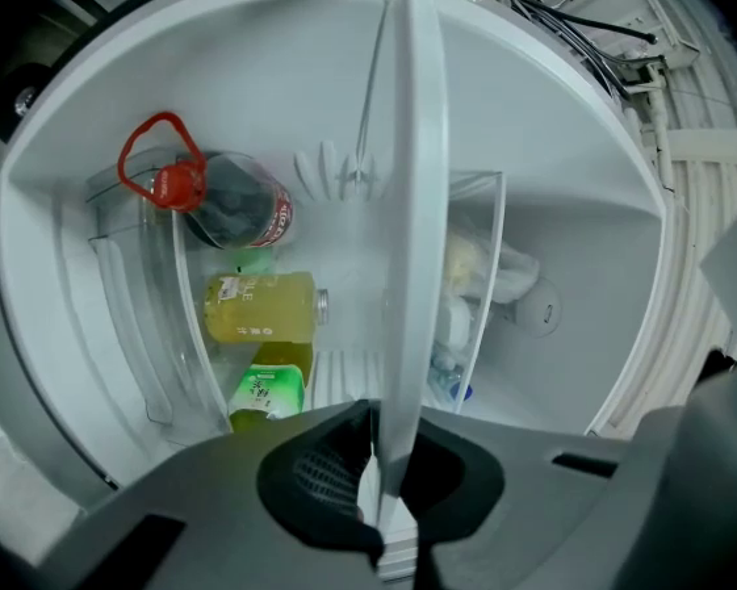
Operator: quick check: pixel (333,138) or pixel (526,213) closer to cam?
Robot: pixel (333,138)
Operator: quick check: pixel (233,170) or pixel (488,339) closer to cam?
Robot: pixel (233,170)
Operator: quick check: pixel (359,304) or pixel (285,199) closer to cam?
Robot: pixel (285,199)
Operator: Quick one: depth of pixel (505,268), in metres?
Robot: about 0.329 m
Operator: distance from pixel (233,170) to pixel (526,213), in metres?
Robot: about 0.500 m
